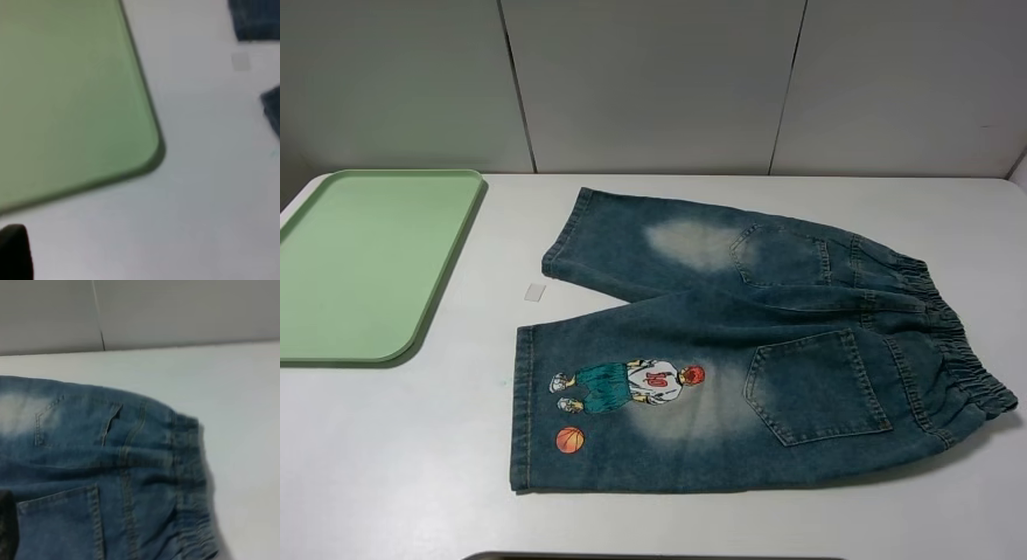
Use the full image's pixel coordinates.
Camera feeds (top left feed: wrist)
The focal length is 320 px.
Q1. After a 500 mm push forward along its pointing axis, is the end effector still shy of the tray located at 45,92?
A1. nope

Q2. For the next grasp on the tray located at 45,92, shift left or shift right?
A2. left

